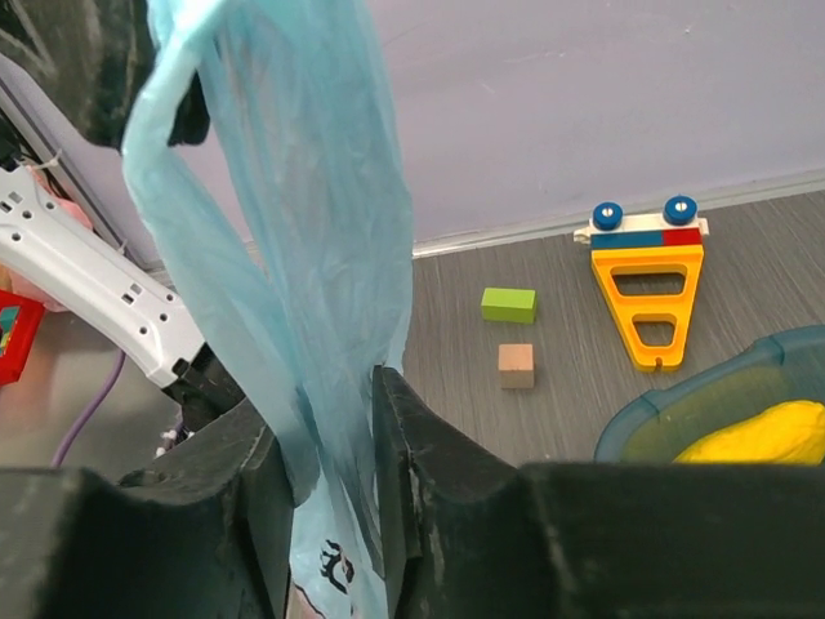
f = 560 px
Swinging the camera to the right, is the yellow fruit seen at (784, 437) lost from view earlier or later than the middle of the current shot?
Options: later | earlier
later
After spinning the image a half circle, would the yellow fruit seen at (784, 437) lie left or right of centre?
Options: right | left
left
